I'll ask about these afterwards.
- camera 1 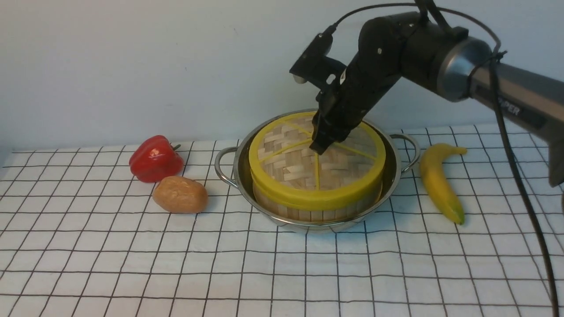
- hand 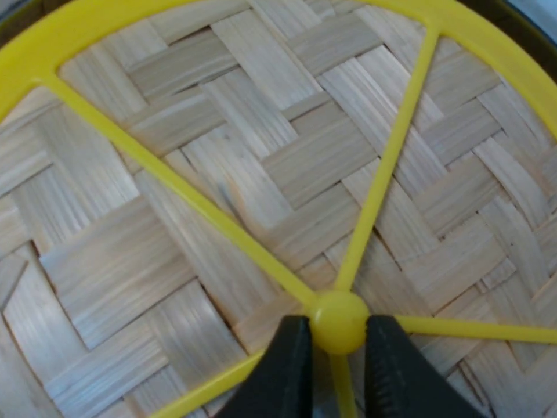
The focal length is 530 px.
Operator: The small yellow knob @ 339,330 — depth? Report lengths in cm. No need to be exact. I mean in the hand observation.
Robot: 11 cm
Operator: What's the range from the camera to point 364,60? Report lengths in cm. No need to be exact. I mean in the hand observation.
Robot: 15 cm
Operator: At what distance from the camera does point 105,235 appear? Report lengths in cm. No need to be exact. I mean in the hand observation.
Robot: 12 cm
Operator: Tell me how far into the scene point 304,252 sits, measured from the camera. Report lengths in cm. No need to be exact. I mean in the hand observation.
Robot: 13 cm
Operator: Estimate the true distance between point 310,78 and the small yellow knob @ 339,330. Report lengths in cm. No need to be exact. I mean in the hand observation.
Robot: 7 cm
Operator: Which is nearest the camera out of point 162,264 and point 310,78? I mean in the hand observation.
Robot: Point 162,264
